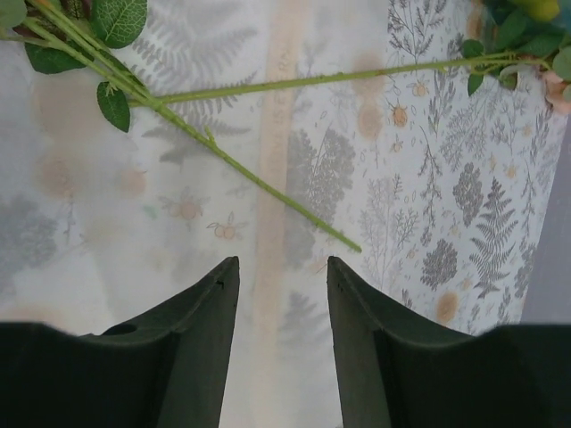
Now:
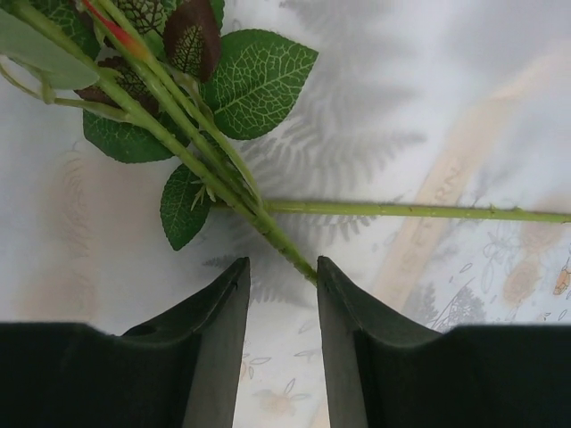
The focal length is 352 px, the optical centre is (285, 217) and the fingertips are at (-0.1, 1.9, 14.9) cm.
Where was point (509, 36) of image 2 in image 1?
out of view
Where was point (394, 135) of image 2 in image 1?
[235, 32]
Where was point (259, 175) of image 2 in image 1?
[158, 72]
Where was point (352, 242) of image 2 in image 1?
[235, 107]
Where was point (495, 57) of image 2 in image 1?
out of view
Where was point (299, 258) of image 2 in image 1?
[196, 132]
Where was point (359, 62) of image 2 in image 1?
out of view
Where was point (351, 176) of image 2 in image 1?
[217, 63]
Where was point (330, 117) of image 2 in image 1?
[190, 28]
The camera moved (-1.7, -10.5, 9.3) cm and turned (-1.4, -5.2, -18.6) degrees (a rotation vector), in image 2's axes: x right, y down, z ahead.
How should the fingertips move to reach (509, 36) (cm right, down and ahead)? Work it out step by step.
In image 1: out of view, so can't triangulate
Depth ≈ 16.0 cm
Right of the camera ≈ 10.3 cm
Down from the camera ≈ -8.4 cm
From the fingertips = (right, down, depth) - fingertips = (10.3, -8.4, 16.0) - (-0.1, 1.9, 14.9) = (10.4, -10.3, 1.1) cm
Between the fingers? no
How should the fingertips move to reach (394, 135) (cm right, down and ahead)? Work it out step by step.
In image 1: (235, 32)
Lens distortion: small
With the camera's turn undone = (235, 32) rotated by (1.4, 5.2, 18.6) degrees = (330, 20)
Disparity in y = 20 - 135 = -115 px
Pixels from centre = 20 - 217 = -197 px
Depth = (focal length × move down - pixels from centre × move ahead) / disparity = (352 × (-10.5) - (-197) × 9.3) / (-115) = (-3696 - (-1832.1)) / (-115) = -1863.9 / (-115) = 16.2 cm
Right of the camera = (x - centre x) × depth / focal length = (394 - 285) × 16.2 / 352 = 5.0 cm
Down from the camera = (y - centre y) × depth / focal length = (135 - 217) × 16.2 / 352 = -3.8 cm
From the fingertips = (right, down, depth) - fingertips = (5.0, -3.8, 16.2) - (-0.1, 1.9, 14.9) = (5.1, -5.7, 1.3) cm
Between the fingers? no
